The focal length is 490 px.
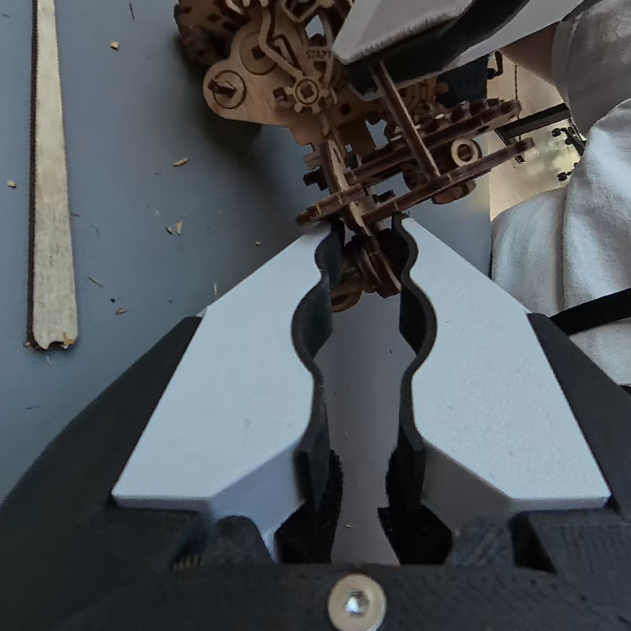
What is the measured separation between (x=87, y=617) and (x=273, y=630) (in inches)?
0.75

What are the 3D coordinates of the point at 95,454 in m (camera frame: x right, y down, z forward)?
(-0.030, 0.019, 0.076)

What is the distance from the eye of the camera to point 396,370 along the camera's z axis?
0.22 meters

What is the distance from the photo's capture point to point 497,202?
7.828ft

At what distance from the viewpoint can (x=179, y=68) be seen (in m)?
0.15

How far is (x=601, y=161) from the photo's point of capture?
283 millimetres

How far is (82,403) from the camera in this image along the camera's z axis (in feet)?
0.39

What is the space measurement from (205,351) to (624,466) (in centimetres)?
6.9

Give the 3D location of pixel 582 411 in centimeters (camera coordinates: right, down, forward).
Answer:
(4.1, 1.5, 7.3)

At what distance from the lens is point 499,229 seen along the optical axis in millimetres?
328

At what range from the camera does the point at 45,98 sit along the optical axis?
0.380 ft

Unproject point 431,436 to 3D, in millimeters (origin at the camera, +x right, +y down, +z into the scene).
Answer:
(17, 17, 72)

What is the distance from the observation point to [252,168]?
0.17 meters

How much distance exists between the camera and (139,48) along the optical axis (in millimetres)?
139
